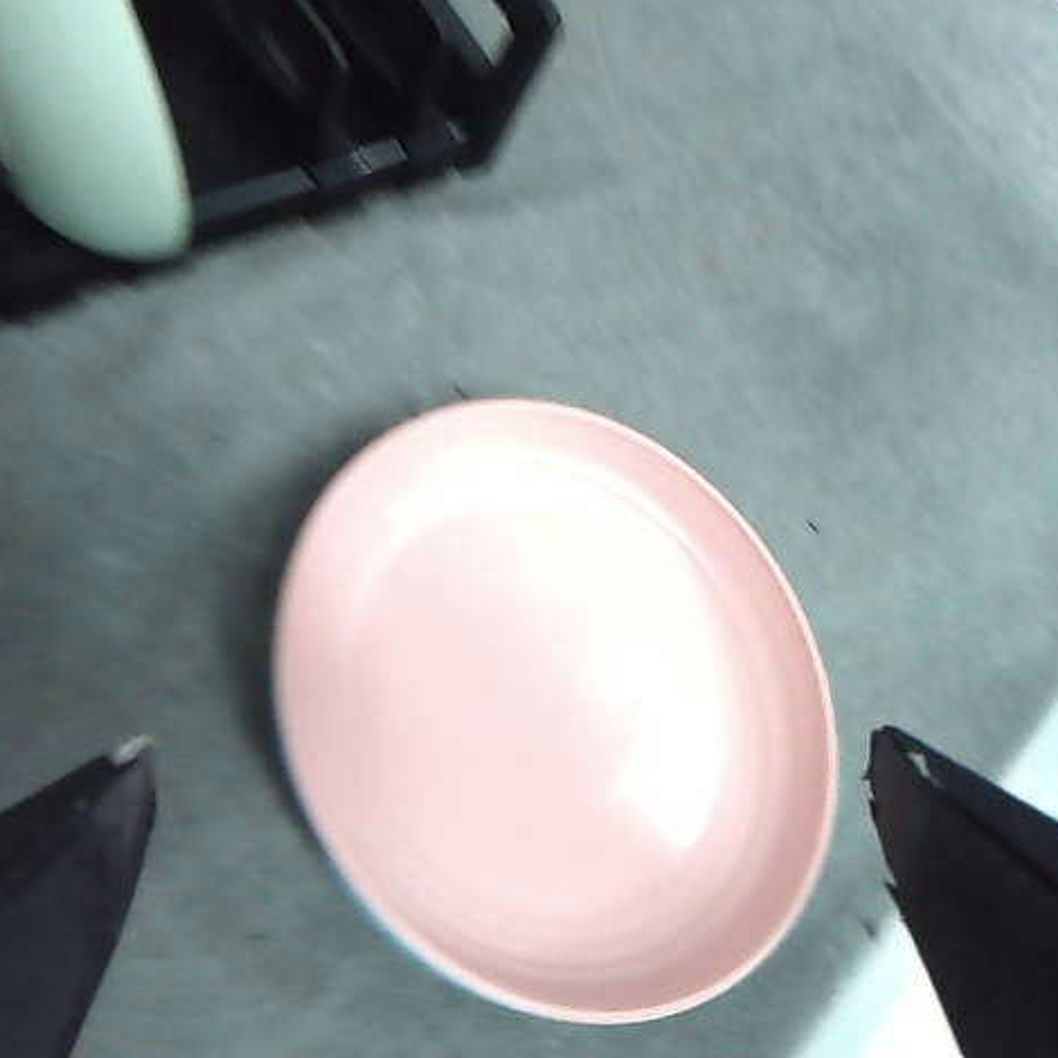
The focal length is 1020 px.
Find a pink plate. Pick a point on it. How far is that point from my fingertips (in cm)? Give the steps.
Where the fingertips would meet: pixel (523, 764), depth ~ 12.3 cm
Pink plate: pixel (554, 698), depth ~ 35.9 cm
Ahead = object depth - fingertip depth = 35.9 - 12.3 = 23.6 cm
Right of the fingertips ~ 1.3 cm
Down from the fingertips ~ 3.4 cm
Total distance = sqrt(ahead**2 + right**2 + down**2) = sqrt(23.6**2 + 1.3**2 + 3.4**2) = 23.9 cm
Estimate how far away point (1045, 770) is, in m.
0.448
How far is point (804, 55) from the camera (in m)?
0.583
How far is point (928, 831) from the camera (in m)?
0.105
